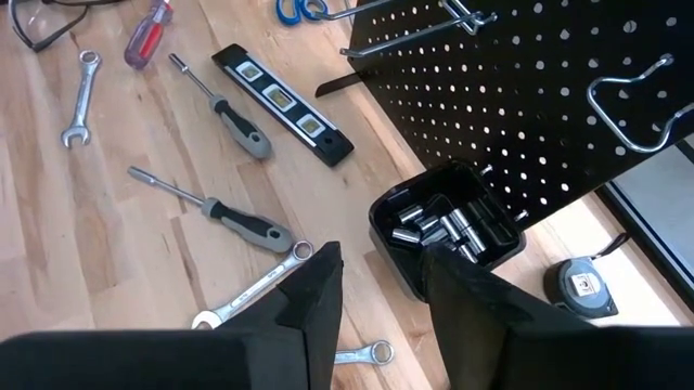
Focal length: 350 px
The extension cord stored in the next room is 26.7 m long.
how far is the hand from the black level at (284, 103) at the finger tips 37.6 cm
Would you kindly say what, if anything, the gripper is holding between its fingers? The gripper does not appear to be holding anything.
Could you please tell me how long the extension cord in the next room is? 26.7 m
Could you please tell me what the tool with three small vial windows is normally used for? Checking that surfaces are level
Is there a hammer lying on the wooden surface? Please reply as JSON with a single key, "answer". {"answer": "no"}
